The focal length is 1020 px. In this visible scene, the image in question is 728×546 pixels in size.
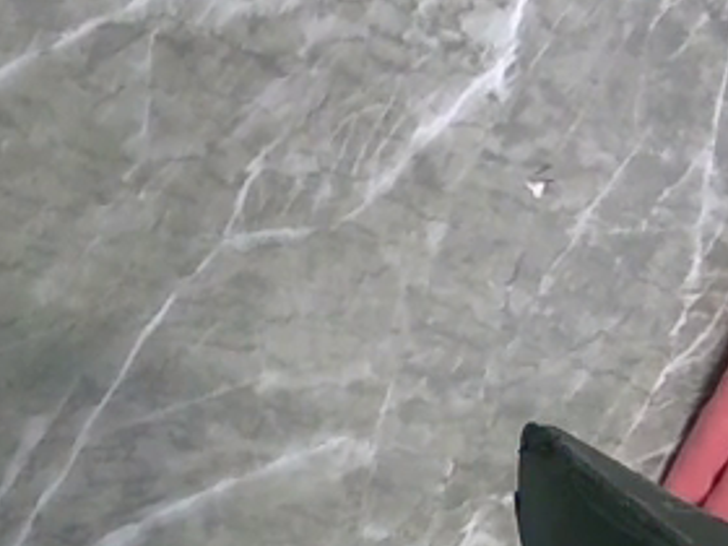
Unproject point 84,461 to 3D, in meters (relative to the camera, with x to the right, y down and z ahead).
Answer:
(-0.077, 0.052, 0.274)

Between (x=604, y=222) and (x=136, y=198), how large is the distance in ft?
0.60

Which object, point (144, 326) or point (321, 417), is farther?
point (321, 417)

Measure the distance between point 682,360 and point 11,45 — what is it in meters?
0.28

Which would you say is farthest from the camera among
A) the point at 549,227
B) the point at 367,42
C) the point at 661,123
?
the point at 661,123

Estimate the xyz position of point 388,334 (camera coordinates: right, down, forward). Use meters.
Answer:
(0.007, 0.020, 0.330)

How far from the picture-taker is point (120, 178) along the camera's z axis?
27.2 cm

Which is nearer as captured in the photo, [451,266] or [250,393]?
[250,393]

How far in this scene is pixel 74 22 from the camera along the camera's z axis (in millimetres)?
260

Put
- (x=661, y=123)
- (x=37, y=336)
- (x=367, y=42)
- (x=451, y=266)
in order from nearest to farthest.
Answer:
(x=37, y=336), (x=367, y=42), (x=451, y=266), (x=661, y=123)

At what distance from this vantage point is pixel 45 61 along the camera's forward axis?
257 millimetres

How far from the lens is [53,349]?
0.27 meters

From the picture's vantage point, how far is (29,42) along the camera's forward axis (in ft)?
0.83

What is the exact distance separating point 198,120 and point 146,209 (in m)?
0.03

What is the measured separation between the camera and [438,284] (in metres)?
0.34

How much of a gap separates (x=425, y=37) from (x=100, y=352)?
141 millimetres

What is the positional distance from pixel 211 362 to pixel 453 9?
0.14 metres

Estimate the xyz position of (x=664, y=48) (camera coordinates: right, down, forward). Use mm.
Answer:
(109, -82, 389)

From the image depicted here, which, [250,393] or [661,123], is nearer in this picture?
[250,393]

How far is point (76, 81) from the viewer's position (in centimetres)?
26.2

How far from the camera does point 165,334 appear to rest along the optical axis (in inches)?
11.20

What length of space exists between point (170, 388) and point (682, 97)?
0.23 metres

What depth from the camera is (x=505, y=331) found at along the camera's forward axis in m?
0.36
